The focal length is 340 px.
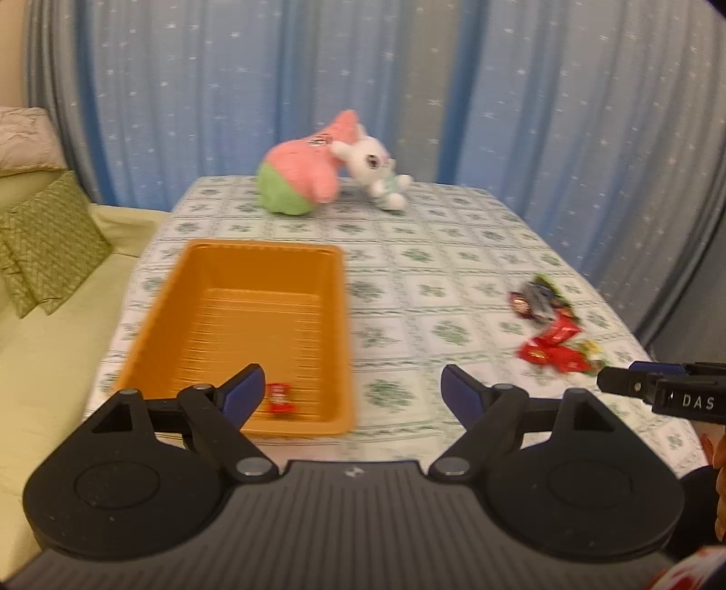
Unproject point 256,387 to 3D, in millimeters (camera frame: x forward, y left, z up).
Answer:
(125, 38, -39)

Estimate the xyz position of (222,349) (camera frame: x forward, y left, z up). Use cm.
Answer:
(37.1, 15.4, -7.2)

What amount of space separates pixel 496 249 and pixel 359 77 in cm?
59.4

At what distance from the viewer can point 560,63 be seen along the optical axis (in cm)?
68.9

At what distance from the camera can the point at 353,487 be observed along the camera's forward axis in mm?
55

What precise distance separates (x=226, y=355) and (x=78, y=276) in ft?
3.072

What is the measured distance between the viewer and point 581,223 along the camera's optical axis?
92.1 centimetres

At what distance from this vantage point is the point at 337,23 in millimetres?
695

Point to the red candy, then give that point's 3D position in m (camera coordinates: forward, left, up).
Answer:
(279, 398), at (0.308, 0.071, -0.107)

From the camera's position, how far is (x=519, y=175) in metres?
0.938

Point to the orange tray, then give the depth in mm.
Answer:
(254, 254), 435 mm

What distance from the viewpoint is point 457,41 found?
0.650 m

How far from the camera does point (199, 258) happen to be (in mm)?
423

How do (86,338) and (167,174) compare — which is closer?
(86,338)

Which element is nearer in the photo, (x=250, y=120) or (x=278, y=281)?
(x=278, y=281)

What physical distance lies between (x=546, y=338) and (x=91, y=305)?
116.3cm

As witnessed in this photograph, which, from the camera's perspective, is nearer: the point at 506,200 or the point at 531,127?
the point at 531,127

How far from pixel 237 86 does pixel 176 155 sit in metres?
0.334

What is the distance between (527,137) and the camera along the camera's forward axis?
86.1 centimetres
